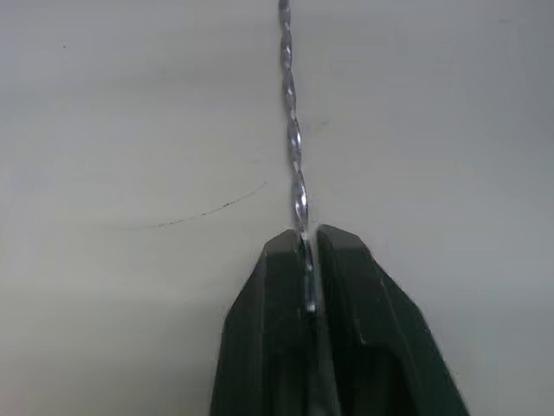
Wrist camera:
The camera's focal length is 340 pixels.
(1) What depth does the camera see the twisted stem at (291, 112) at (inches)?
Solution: Roughly 4.5 in from the viewpoint.
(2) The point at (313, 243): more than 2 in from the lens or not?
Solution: Yes
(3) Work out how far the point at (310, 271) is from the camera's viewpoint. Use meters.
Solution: It's 0.094 m away.
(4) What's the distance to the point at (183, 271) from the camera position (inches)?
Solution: 3.9 in.
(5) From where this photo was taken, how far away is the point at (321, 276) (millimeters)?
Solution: Depth: 85 mm.
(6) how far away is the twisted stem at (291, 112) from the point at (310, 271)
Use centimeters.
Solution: approx 5.4 cm
